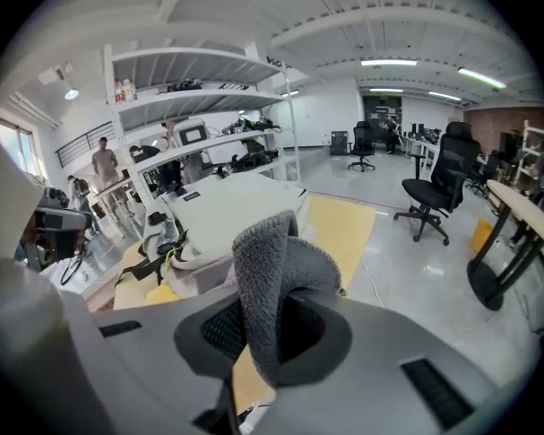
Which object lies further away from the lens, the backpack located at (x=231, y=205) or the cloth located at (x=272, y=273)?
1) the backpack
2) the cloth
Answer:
1
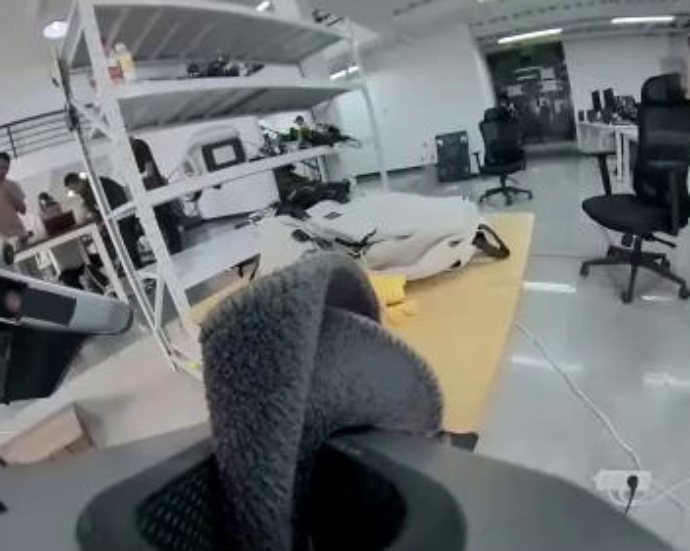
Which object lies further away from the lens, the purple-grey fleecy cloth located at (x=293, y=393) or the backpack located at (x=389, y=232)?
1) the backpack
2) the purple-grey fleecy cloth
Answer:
1
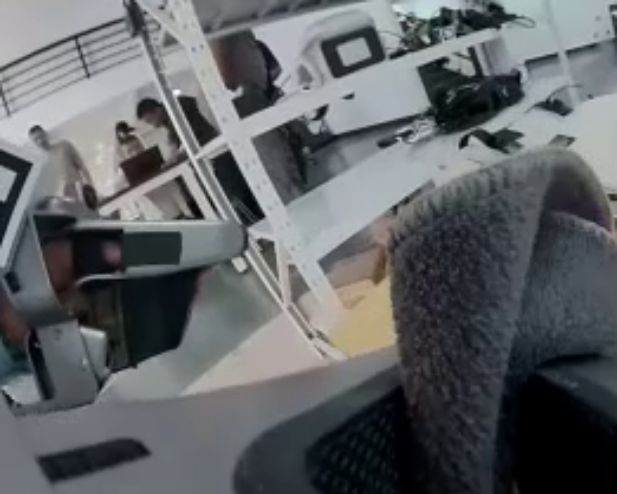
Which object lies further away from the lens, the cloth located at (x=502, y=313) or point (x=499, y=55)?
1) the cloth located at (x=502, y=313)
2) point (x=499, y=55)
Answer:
2
